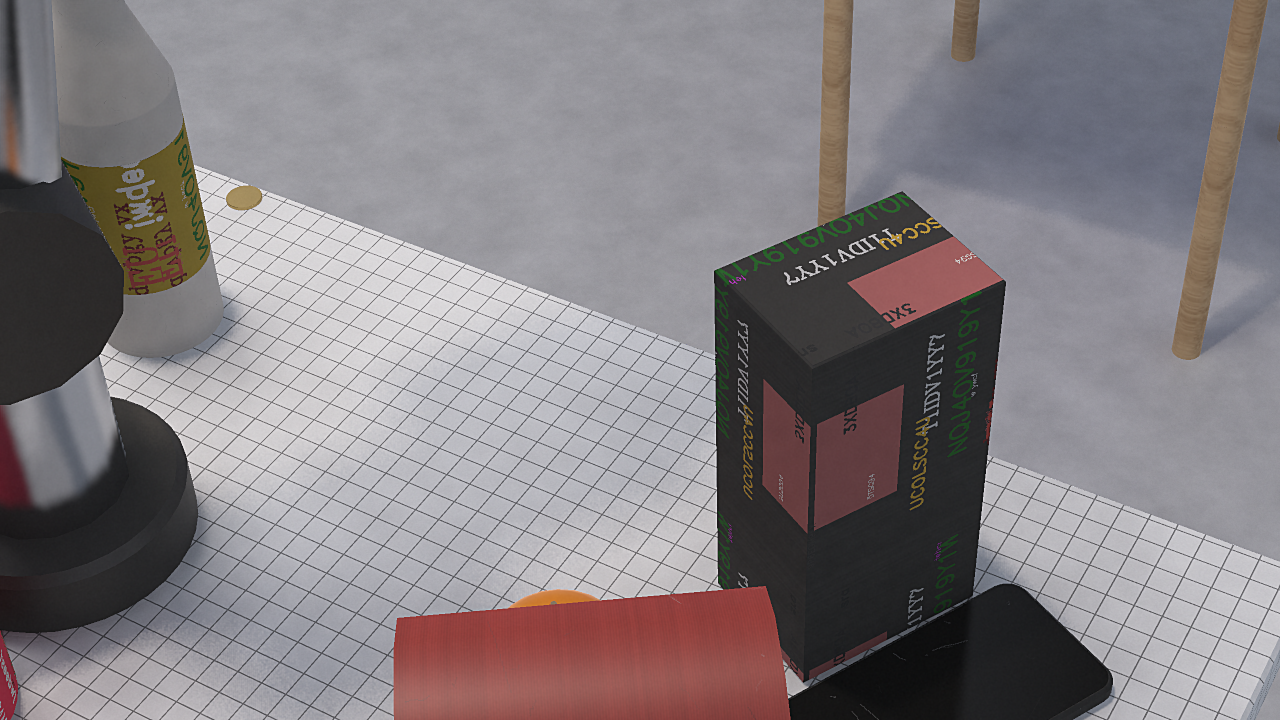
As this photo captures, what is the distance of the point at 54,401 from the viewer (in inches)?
34.37

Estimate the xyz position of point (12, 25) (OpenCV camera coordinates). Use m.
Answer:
(-0.220, -0.117, 0.767)

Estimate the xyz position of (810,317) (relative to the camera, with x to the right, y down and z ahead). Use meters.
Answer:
(0.062, -0.015, 0.791)

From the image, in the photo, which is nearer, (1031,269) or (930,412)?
(930,412)

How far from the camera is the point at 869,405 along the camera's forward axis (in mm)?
803

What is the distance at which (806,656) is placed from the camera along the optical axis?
879 mm

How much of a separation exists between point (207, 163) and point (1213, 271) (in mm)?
1089

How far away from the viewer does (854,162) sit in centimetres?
238.4

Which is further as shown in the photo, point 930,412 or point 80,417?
point 80,417

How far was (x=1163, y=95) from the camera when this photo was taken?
8.058 ft

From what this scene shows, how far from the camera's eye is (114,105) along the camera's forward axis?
954 mm

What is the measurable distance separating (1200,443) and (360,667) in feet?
4.314

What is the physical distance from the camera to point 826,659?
88.9 centimetres

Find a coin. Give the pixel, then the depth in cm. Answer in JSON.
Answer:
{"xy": [244, 197], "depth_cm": 113.5}

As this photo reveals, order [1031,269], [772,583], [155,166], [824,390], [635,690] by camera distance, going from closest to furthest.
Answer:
[635,690] → [824,390] → [772,583] → [155,166] → [1031,269]

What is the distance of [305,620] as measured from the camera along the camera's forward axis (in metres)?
0.924

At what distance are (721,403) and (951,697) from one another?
0.495ft

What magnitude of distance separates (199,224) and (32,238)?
22.3 cm
